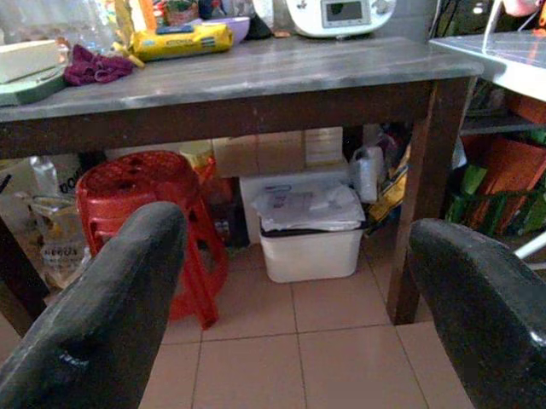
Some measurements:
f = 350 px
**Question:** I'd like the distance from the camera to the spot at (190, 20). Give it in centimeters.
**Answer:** 98.4 cm

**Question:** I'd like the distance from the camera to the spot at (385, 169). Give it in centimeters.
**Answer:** 110.2 cm

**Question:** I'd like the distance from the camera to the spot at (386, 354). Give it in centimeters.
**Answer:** 90.6 cm

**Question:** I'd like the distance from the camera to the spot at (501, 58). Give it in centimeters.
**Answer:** 57.7 cm

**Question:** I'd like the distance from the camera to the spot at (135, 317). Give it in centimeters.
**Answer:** 6.7 cm

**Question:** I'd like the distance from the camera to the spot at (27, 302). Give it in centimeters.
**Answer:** 89.9 cm

